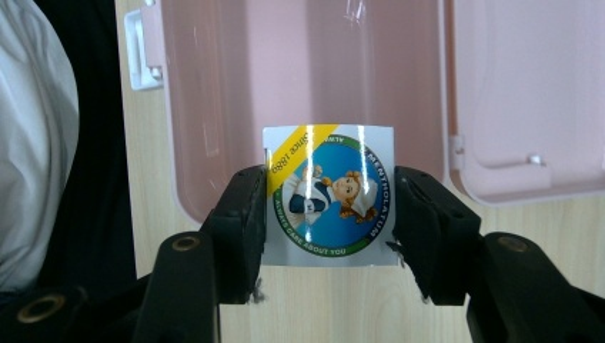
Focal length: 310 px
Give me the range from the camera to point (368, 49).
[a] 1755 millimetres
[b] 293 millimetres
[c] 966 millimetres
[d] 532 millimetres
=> b
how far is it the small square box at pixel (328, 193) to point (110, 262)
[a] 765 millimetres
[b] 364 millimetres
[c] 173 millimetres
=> b
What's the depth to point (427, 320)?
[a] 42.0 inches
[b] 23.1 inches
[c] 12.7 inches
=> c
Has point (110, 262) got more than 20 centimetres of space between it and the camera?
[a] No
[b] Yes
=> b
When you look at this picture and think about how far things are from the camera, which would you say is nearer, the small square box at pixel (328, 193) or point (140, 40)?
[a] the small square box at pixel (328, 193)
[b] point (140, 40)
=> a
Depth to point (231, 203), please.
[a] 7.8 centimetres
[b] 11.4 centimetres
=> a
